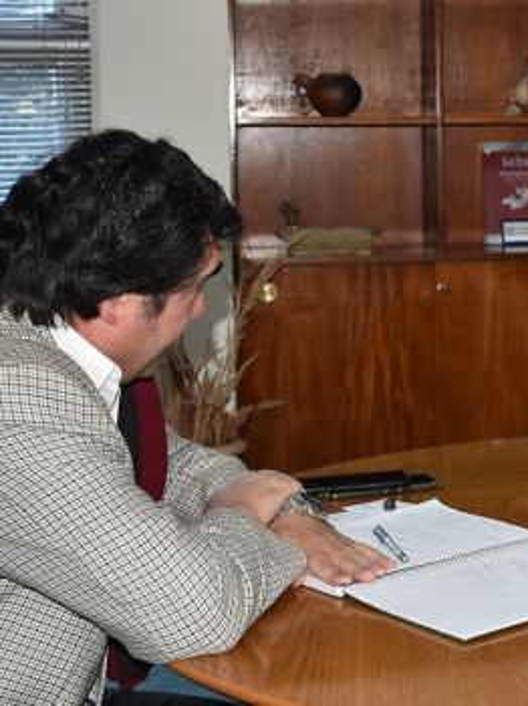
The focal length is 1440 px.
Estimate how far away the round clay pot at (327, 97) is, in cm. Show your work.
Endpoints: (295, 90), (362, 90)
Real span ≈ 21.7 cm
Span in the image = 362 - 295 = 67 px
Distance from the camera = focal length * real span / span in the image = 1440 * 21.7 / 67 = 466.4 cm
